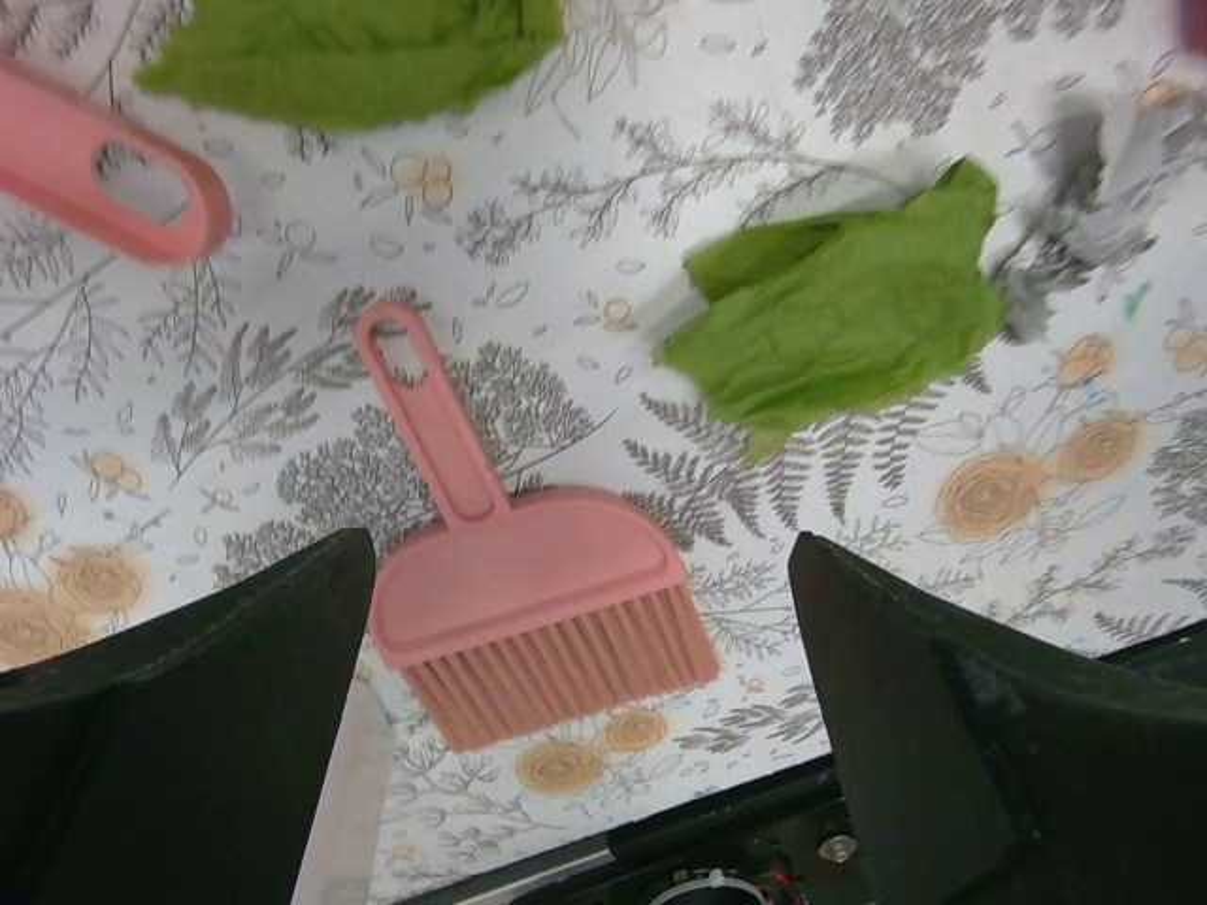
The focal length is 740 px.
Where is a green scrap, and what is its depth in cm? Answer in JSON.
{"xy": [840, 312], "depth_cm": 21.5}
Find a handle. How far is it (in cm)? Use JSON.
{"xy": [434, 425], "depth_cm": 24.0}
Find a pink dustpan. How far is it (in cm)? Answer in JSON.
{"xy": [57, 132], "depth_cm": 15.8}
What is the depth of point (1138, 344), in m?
0.246
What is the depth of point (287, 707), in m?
0.108
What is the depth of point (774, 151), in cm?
20.7
